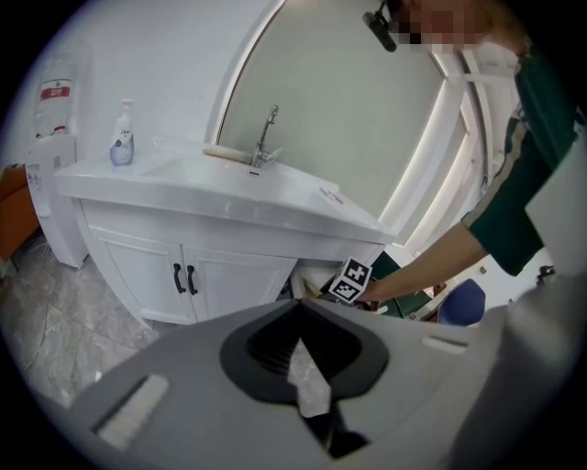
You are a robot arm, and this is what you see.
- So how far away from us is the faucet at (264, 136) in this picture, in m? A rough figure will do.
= 0.50
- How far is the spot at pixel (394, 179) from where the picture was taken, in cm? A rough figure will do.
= 111
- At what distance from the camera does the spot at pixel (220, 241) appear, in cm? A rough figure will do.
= 27
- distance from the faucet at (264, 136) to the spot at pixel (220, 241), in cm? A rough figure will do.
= 49
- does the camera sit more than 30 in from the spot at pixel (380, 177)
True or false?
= true
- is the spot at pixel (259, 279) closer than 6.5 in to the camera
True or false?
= false
